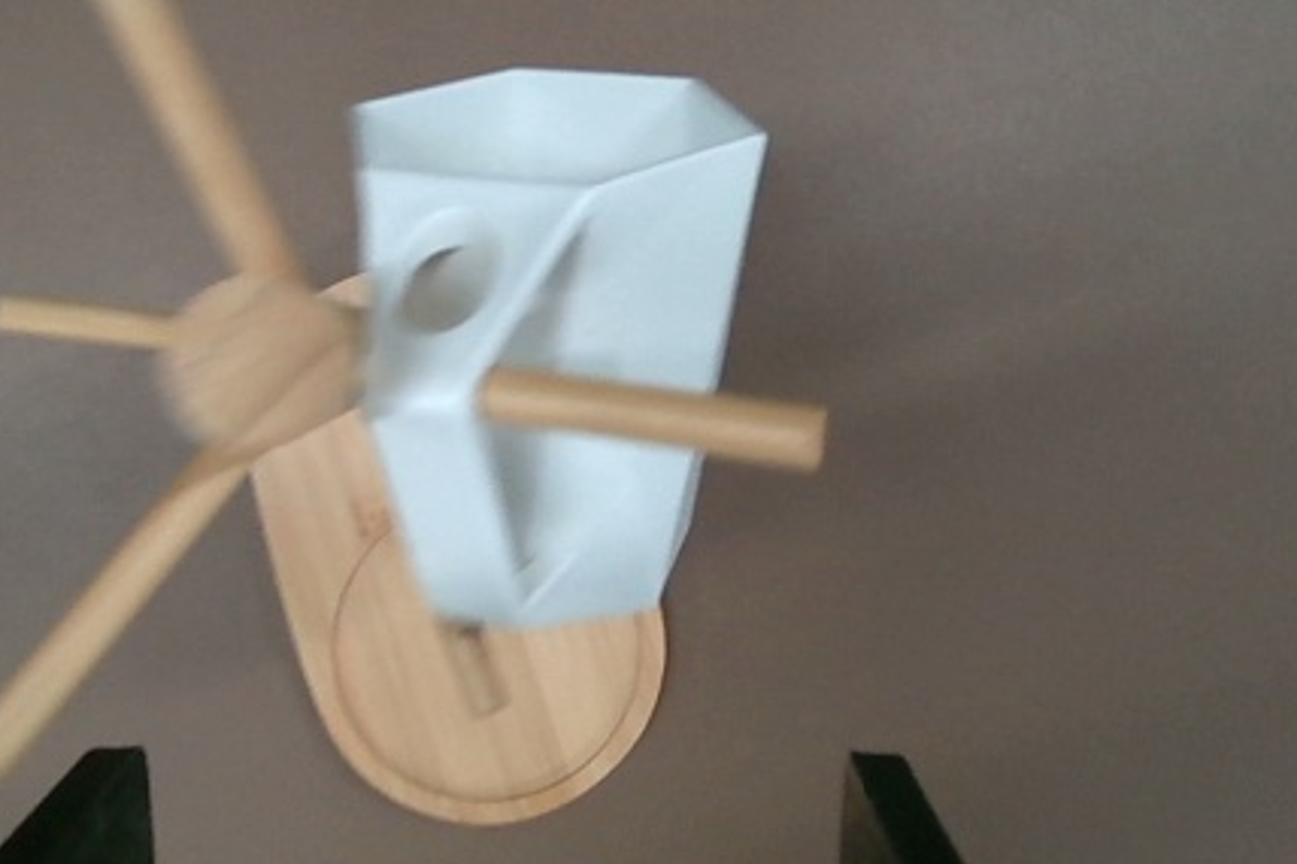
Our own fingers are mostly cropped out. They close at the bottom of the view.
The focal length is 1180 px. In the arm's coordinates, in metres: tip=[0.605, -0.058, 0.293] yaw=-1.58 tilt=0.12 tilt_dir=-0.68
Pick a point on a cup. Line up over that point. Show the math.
Cup: at (562, 338)
Where the gripper would land: (489, 546)
Gap right in the picture ≈ 0.013 m
Gap up in the picture ≈ 0.069 m
Picture right, in the arm's axes = (cos(yaw), sin(yaw)) = (cos(-1.58), sin(-1.58)) = (-0.009, -1.000)
Picture up, in the arm's axes = (-sin(yaw), cos(yaw)) = (1.000, -0.009)
Move = gap right × picture right + gap up × picture up = 0.013 × (-0.009, -1.000) + 0.069 × (1.000, -0.009) = (0.069, -0.014) m
Target = tip + move = (0.605, -0.058) + (0.069, -0.014) = (0.674, -0.072) m
Distance to move = √(0.069² + (-0.014)²) = 0.070 m
Lined up already (within 0.02 m)? 0.070 ≥ 0.02, so no
